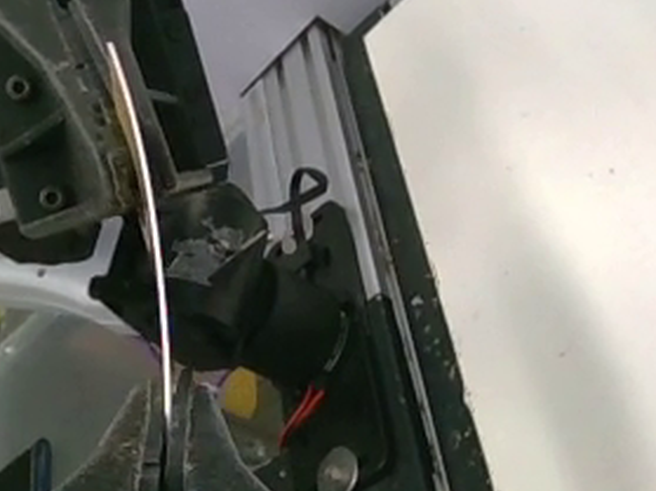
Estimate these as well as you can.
How far is pixel column 365, row 66 to pixel column 236, row 142?
A: 0.29 metres
B: 0.14 metres
B: 0.14 metres
Report the point-to-point distance between pixel column 459, row 454 and pixel column 356, row 24.
A: 0.40 metres
B: 0.22 metres
A: 0.40 metres
How far from pixel column 393, row 19 is pixel column 273, row 48?
A: 0.25 metres
B: 0.13 metres
B: 0.13 metres
Depth of pixel column 104, row 158 from the viewer?
A: 0.18 metres
B: 0.30 metres
A: 0.18 metres
Looking at this photo, is pixel column 459, row 454 farther from the camera than pixel column 356, row 24?
A: No
B: Yes
A: No
how far away is pixel column 393, row 19 from the camera in this shot
A: 0.65 metres
B: 0.17 metres
C: 0.33 metres
A: 0.65 metres
camera to pixel column 365, row 66 distance pls
A: 1.41 metres
B: 0.66 metres
B: 0.66 metres
